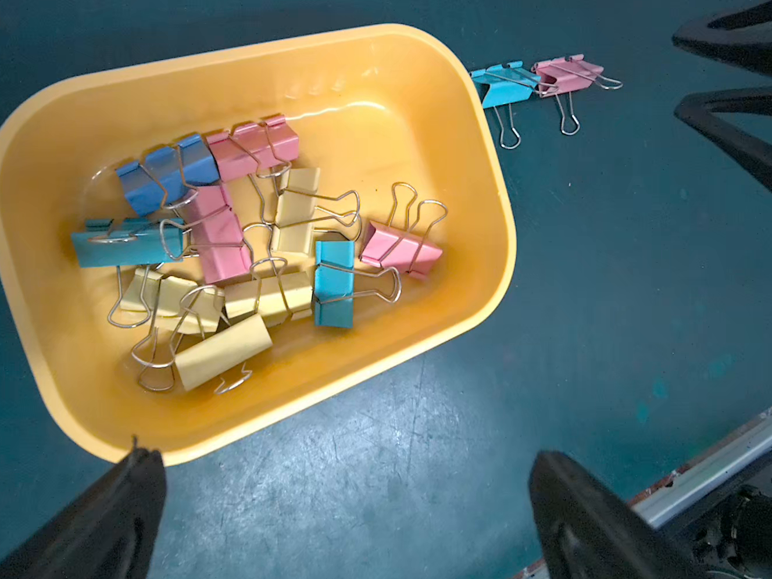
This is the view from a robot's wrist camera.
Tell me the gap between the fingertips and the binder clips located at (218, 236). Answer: About 0.158 m.
